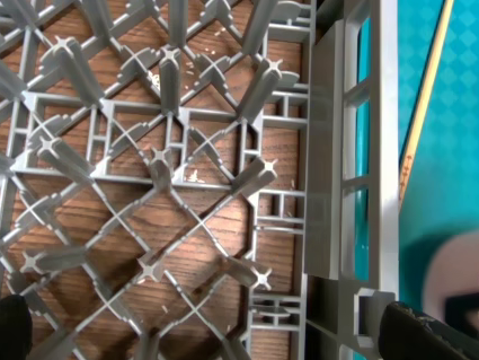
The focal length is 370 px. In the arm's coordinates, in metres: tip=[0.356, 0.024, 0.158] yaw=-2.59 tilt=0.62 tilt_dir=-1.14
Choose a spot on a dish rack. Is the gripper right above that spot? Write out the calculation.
Dish rack: pixel (127, 151)
Spot straight below the gripper: (185, 273)
Gap right in the picture ~ -0.042 m
Gap up in the picture ~ 0.082 m
Picture right, in the arm's axes = (cos(yaw), sin(yaw)) = (cos(-2.59), sin(-2.59)) = (-0.852, -0.524)
Picture up, in the arm's axes = (-sin(yaw), cos(yaw)) = (0.524, -0.852)
Move = gap right * picture right + gap up * picture up = -0.042 * (-0.852, -0.524) + 0.082 * (0.524, -0.852) = (0.079, -0.048) m
Target = tip + move = (0.356, 0.024) + (0.079, -0.048) = (0.435, -0.024) m
Length of the move = sqrt(0.079**2 + (-0.048)**2) = 0.092 m
Lined up (within 0.02 m)? 0.092 >= 0.02, so no
